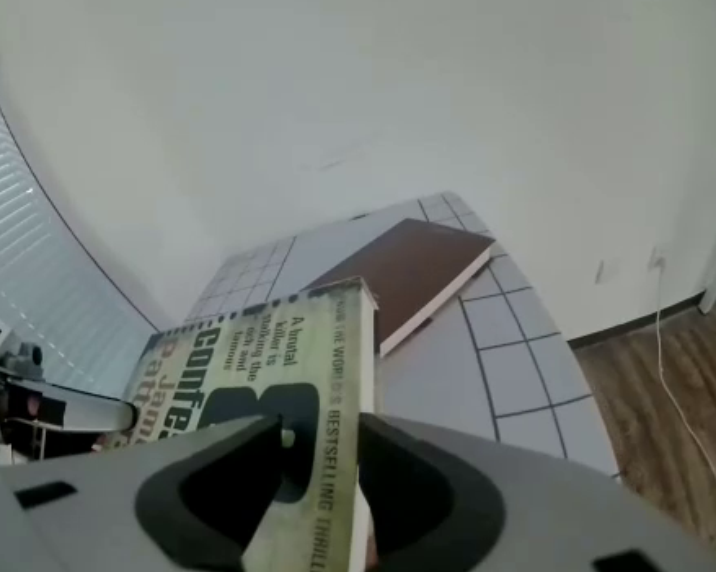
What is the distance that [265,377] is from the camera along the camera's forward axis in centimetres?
12.6

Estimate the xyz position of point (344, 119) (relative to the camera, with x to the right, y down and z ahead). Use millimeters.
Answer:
(-17, -327, 437)

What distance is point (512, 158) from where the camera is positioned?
461 millimetres

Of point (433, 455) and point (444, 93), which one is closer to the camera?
point (433, 455)

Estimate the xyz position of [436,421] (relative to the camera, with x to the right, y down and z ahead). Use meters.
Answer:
(0.069, 0.113, 0.190)

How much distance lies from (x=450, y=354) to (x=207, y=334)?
8.62 inches

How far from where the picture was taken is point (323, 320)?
0.444 ft

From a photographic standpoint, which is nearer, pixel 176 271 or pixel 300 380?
pixel 300 380

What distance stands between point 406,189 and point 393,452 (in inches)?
20.68

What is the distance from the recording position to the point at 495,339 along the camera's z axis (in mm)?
231

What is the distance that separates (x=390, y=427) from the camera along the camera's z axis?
88 mm

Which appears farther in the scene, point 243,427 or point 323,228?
point 323,228

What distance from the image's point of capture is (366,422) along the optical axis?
0.307 feet

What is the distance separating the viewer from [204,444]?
0.210ft

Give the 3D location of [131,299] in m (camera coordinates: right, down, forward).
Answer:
(-0.422, 0.020, 0.347)

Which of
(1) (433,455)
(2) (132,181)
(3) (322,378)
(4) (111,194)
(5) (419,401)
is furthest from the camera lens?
(2) (132,181)

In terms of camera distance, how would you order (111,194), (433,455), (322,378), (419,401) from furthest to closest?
(111,194) > (419,401) > (322,378) > (433,455)

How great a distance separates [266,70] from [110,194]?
1.285ft

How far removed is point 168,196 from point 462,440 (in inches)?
26.75

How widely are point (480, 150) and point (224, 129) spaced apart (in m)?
0.538

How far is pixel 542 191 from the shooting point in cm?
49.5

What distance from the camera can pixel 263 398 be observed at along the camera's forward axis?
12.0cm

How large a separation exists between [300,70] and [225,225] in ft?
1.325
